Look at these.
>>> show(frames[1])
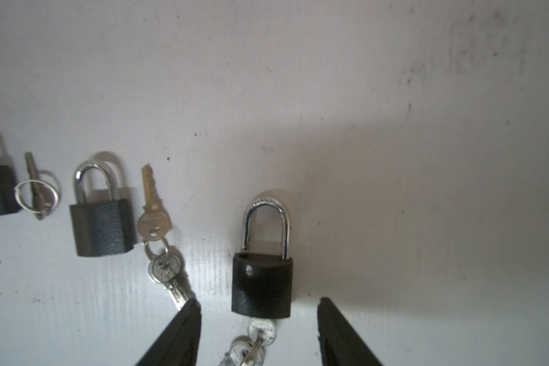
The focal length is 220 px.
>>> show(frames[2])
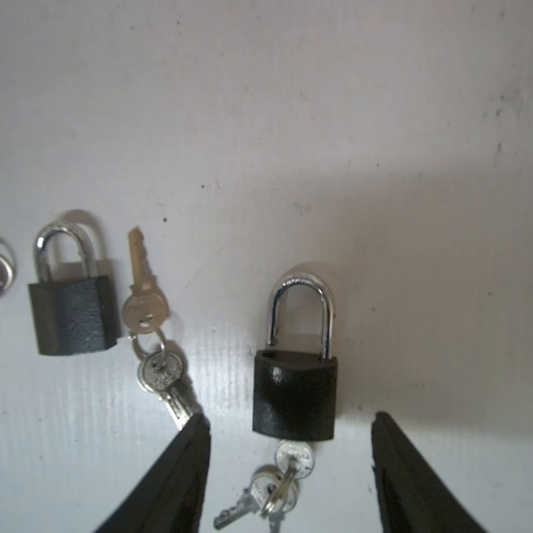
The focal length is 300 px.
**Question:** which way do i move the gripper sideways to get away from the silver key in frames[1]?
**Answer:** Right

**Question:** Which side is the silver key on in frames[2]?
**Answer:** Left

